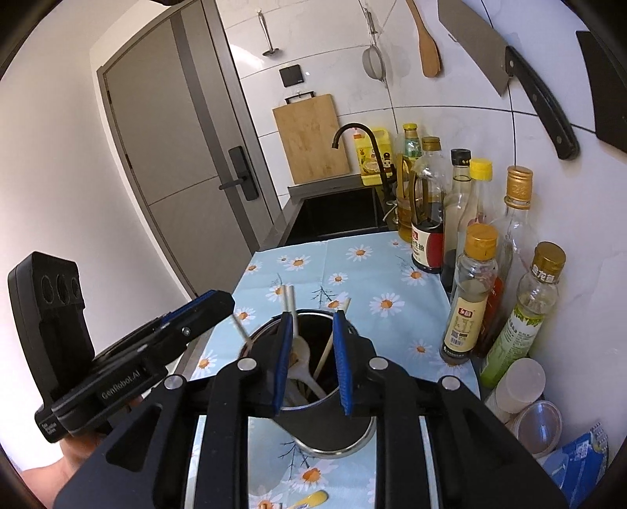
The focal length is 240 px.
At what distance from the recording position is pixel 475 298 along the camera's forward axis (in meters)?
0.212

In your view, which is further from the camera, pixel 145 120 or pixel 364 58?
pixel 145 120

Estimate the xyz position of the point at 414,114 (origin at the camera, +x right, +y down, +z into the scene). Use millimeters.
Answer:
(304, -430, 569)

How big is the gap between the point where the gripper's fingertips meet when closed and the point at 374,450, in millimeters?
225

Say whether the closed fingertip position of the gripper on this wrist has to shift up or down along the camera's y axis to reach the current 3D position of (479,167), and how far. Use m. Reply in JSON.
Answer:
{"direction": "up", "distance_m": 0.146}

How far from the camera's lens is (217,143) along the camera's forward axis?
3.338 ft

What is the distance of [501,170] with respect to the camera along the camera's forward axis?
0.767ft

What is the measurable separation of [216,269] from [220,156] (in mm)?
735

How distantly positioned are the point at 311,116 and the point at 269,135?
21.3cm

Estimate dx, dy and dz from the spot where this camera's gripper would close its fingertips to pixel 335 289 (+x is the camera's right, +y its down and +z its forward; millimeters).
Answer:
(48, 24, 357)

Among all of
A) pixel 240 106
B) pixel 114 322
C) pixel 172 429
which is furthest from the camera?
pixel 114 322

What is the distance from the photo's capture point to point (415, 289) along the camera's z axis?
1.393 ft

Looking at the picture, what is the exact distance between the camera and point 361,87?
78.5 centimetres

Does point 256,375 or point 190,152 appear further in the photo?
point 190,152

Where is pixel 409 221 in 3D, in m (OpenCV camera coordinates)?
(0.227, -0.089, 0.520)

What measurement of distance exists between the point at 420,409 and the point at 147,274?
169.0 cm

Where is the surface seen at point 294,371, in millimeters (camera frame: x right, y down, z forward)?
(-15, 105, 210)

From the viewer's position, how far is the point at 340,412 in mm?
163

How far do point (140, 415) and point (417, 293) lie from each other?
0.445 metres

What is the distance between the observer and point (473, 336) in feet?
0.777

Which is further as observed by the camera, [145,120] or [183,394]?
[145,120]

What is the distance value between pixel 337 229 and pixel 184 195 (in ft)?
2.876

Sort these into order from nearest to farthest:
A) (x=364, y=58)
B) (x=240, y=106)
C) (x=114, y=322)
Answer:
(x=364, y=58) < (x=240, y=106) < (x=114, y=322)

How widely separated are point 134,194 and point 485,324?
5.686ft

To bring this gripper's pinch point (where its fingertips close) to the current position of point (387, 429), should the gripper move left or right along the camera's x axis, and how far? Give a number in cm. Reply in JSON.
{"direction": "right", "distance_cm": 1.9}

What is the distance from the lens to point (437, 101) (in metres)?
0.369

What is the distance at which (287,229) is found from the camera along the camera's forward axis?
2.631 ft
